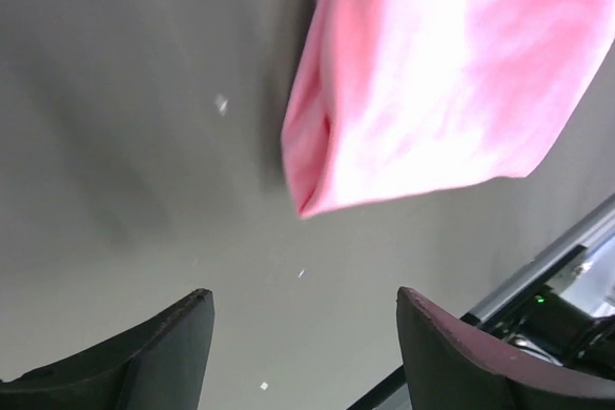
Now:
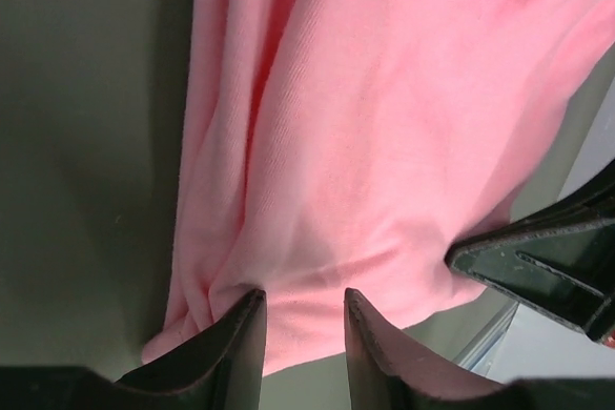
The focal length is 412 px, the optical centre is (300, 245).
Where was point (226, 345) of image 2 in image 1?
on the gripper
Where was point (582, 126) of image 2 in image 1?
out of view
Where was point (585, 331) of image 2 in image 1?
out of view
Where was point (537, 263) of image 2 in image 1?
out of view
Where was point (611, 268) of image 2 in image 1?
out of view
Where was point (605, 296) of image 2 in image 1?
out of view
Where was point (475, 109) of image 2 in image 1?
out of view
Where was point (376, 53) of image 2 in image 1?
out of view
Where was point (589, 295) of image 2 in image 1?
out of view
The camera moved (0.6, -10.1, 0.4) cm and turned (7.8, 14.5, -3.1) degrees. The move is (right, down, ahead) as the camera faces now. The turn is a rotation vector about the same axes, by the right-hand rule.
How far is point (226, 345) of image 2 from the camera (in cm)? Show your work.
In image 1: it moves with the camera, so can't triangulate
Depth ≈ 9.2 cm
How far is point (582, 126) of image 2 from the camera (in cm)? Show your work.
In image 1: out of view, so can't triangulate
Depth ≈ 41.3 cm
